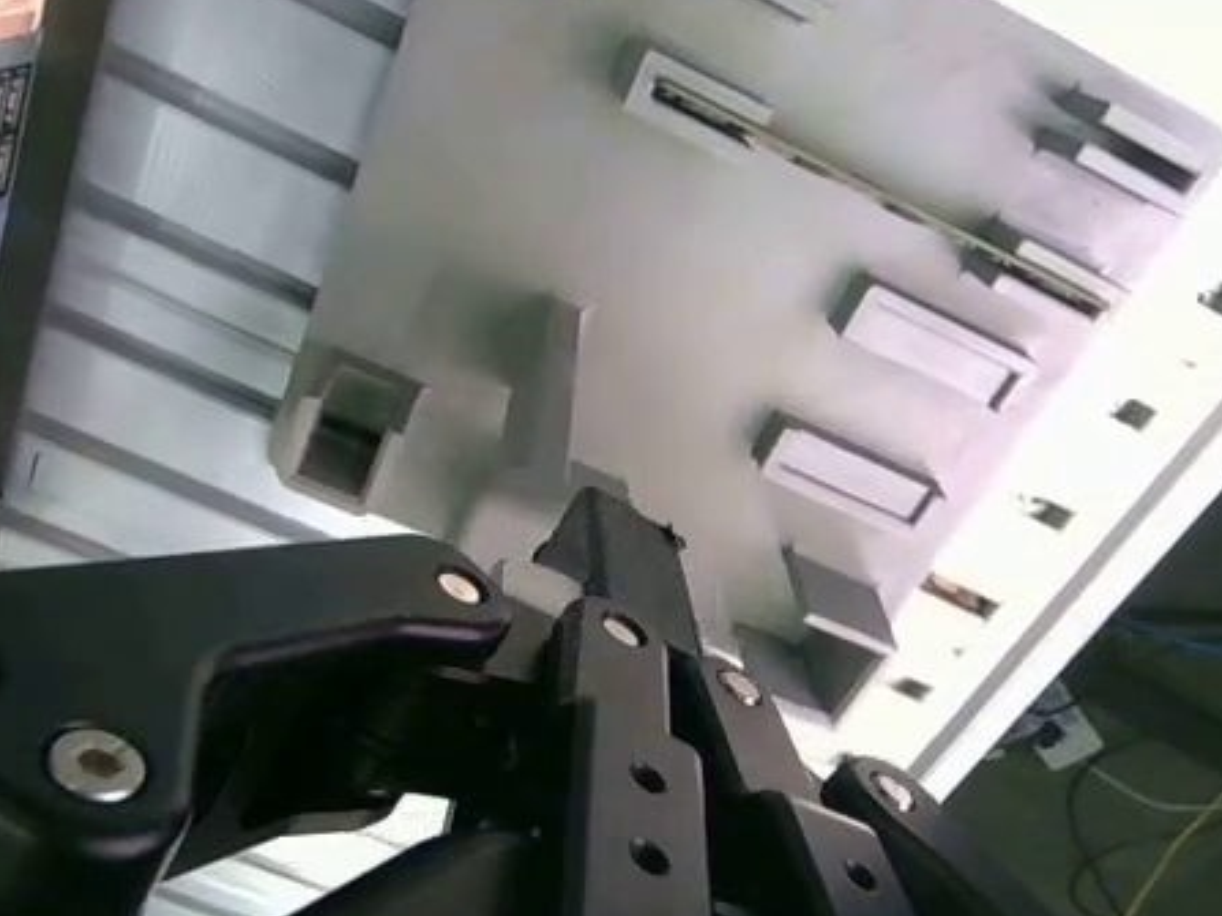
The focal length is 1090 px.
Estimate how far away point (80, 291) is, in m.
0.33
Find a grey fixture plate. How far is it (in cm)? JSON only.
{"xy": [507, 192], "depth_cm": 30.6}
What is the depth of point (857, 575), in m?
0.37
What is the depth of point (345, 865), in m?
0.46
